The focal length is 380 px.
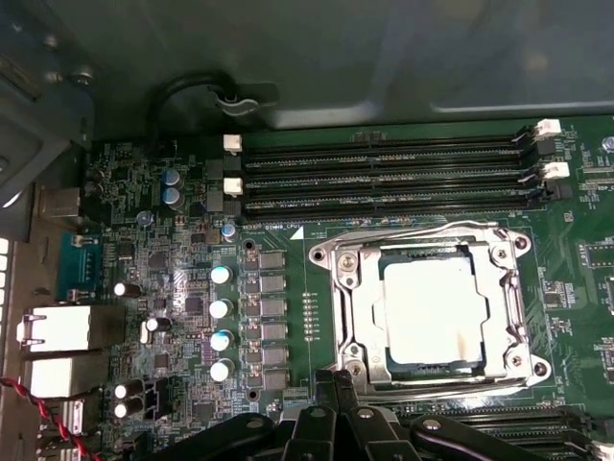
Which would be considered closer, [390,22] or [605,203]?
[390,22]

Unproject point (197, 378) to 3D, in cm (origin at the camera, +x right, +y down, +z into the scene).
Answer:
(-4.8, 6.3, 16.7)

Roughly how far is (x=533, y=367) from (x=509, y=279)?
0.040 meters

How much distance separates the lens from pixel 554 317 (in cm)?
17.0

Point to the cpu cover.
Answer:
(360, 307)

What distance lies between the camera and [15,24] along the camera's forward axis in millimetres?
111

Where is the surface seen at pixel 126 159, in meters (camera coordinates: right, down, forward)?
(-0.089, -0.038, 0.188)

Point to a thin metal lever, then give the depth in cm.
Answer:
(519, 305), 16.5 cm

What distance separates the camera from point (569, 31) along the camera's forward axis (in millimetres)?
132

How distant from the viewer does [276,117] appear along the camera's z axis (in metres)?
0.184

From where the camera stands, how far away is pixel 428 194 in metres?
0.180

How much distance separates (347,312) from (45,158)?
0.130 m

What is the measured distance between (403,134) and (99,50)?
0.435ft

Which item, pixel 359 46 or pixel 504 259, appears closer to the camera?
pixel 359 46

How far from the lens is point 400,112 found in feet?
0.596

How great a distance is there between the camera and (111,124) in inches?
6.93

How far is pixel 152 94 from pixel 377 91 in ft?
0.314

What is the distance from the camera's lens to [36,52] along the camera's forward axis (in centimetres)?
11.9
